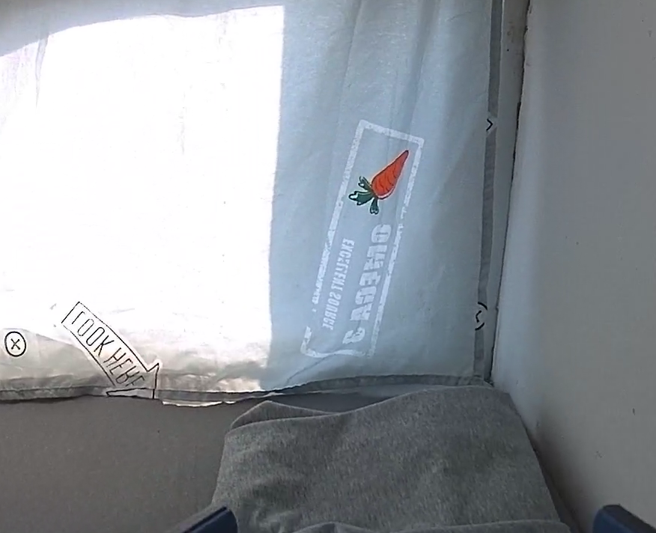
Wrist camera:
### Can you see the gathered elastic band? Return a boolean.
false

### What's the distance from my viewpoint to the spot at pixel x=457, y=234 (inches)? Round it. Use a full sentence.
The camera sees the spot at pixel x=457, y=234 at a depth of 19 inches.

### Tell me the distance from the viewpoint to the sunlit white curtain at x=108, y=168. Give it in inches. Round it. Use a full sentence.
The distance between the lens and the sunlit white curtain at x=108, y=168 is 18 inches.

